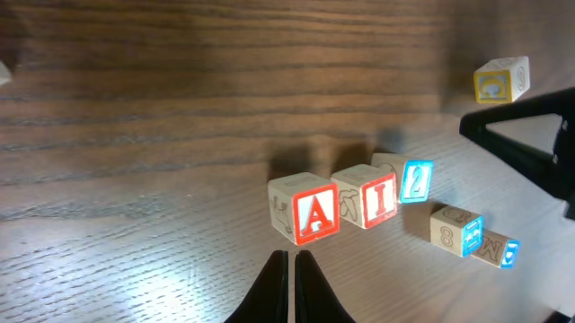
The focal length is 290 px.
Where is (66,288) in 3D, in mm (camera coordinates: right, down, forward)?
(-104, 59, 134)

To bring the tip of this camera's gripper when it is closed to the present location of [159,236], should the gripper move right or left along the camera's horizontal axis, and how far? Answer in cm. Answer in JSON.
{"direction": "left", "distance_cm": 6.6}

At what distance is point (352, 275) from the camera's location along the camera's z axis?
0.746 ft

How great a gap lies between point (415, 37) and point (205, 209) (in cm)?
19.2

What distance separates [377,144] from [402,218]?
2.92 inches

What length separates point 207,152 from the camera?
15.5 centimetres

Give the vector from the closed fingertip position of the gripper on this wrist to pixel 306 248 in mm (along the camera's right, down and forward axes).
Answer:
(13, 25, 105)

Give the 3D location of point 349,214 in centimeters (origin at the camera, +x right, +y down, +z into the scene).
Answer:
(3.9, 3.4, 18.8)

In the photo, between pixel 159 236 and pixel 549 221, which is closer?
pixel 159 236

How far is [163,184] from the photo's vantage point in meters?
0.147

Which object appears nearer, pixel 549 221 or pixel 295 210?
pixel 295 210

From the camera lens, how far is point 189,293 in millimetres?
164

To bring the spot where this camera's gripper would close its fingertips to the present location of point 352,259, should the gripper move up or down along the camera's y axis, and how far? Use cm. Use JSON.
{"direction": "down", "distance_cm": 4.2}

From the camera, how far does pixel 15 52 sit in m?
0.112

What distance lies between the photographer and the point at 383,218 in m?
0.187

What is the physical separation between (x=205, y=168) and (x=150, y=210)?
1.34 inches

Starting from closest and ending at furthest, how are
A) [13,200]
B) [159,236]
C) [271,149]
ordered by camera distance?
[13,200] → [159,236] → [271,149]

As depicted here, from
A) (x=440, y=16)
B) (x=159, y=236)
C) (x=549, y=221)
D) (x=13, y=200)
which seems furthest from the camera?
(x=549, y=221)

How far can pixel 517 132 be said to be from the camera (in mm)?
318

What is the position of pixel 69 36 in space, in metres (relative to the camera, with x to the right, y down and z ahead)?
(-0.091, -0.052, 0.119)

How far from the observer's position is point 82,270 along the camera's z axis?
136 millimetres

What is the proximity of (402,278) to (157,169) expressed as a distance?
0.747 feet

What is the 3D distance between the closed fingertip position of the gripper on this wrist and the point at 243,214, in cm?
8.1

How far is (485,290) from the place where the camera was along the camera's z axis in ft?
1.139

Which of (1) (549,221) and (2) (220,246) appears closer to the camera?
(2) (220,246)

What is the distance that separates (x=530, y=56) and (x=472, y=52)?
0.107 meters

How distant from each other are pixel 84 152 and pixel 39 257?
0.050 meters
